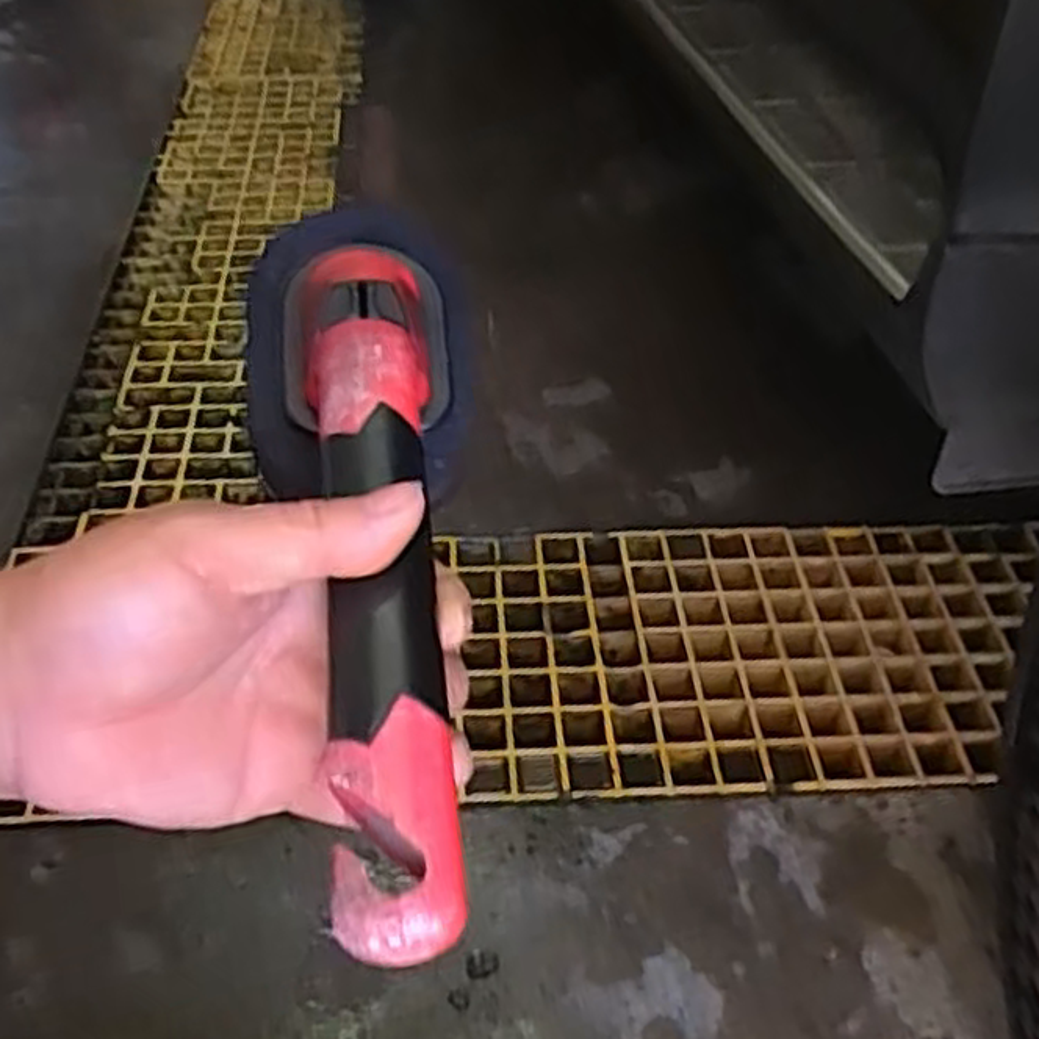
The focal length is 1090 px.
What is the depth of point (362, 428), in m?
0.309
